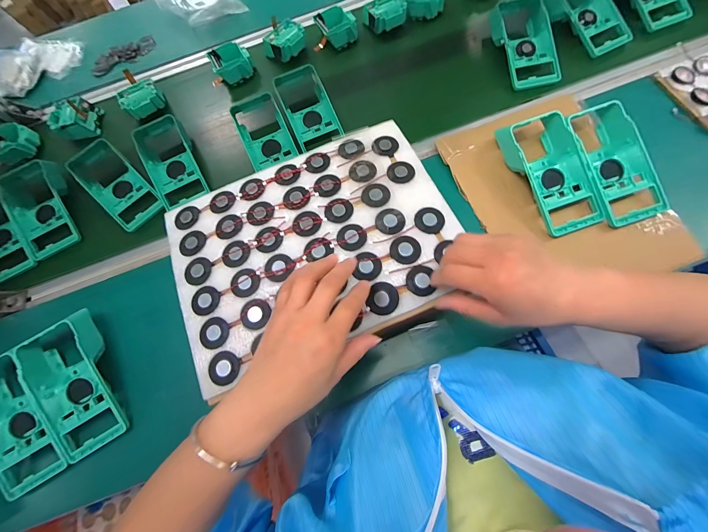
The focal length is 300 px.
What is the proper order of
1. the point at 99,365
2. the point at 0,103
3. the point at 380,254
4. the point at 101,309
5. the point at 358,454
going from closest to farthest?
the point at 358,454 → the point at 380,254 → the point at 99,365 → the point at 101,309 → the point at 0,103

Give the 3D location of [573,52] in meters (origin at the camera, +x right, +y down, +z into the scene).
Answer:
(0.430, -0.419, 0.585)

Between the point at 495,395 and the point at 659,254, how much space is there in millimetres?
376

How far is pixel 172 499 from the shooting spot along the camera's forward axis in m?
0.256

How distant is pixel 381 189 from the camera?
0.364 meters

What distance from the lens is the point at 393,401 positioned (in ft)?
0.884

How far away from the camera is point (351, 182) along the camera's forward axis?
1.219ft

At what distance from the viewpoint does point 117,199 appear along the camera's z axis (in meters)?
0.543

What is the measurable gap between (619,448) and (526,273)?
0.124 metres

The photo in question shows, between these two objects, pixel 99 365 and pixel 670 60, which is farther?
pixel 670 60

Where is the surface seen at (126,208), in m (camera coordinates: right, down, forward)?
(-0.411, -0.104, 0.540)

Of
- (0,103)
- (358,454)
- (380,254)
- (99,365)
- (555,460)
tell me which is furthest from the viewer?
(0,103)

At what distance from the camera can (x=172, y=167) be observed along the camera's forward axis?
548 millimetres

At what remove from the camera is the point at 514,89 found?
1.800ft

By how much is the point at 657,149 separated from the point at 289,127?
0.655 metres

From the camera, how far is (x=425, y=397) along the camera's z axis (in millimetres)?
246

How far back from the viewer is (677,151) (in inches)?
20.07

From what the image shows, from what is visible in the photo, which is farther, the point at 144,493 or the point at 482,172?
the point at 482,172

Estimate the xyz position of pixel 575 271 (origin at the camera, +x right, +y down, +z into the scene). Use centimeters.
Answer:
(18.5, 0.5, 24.8)

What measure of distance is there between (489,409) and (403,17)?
2.428 ft

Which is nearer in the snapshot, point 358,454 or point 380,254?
point 358,454

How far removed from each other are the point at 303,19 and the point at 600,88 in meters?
0.597

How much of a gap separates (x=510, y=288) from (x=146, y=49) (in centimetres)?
96.9
